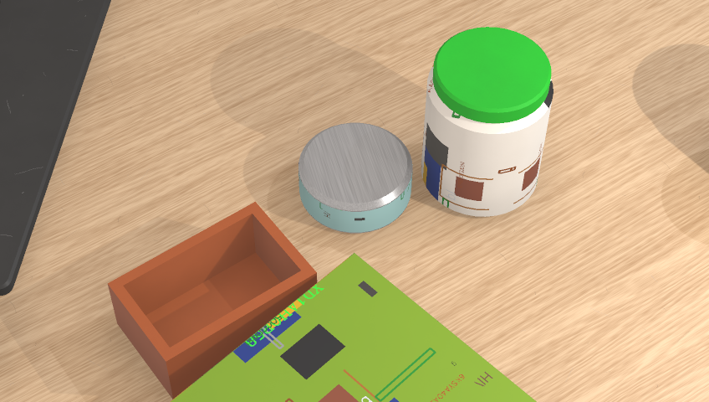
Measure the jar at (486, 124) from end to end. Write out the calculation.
Actual size ≈ 14.0 cm
Edges: (478, 215), (495, 27)
Size in the image = sqrt((495 - 478)^2 + (215 - 27)^2) = 189 px
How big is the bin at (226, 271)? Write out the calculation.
Actual size ≈ 12.7 cm
Edges: (134, 346), (278, 229)
Size in the image = sqrt((278 - 134)^2 + (346 - 229)^2) = 186 px
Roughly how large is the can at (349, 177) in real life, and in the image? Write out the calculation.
Actual size ≈ 8.3 cm
Edges: (298, 177), (411, 177)
Size in the image = 411 - 298 = 113 px
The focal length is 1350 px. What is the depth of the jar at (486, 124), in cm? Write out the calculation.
Depth = focal length * actual size / size in the image = 1350 * 14.0 / 189 = 100.0 cm
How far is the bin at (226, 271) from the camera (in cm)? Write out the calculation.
Depth = focal length * actual size / size in the image = 1350 * 12.7 / 186 = 92.2 cm
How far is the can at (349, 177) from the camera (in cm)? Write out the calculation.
Depth = focal length * actual size / size in the image = 1350 * 8.3 / 113 = 99.2 cm
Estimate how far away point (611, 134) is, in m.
1.063
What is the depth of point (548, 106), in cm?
94.6
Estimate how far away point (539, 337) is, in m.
0.947
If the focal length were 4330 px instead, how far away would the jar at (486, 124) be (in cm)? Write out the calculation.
Depth = focal length * actual size / size in the image = 4330 * 14.0 / 189 = 320.7 cm
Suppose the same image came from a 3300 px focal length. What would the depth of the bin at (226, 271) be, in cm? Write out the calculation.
Depth = focal length * actual size / size in the image = 3300 * 12.7 / 186 = 225.3 cm
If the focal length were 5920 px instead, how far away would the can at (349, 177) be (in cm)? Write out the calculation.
Depth = focal length * actual size / size in the image = 5920 * 8.3 / 113 = 434.8 cm
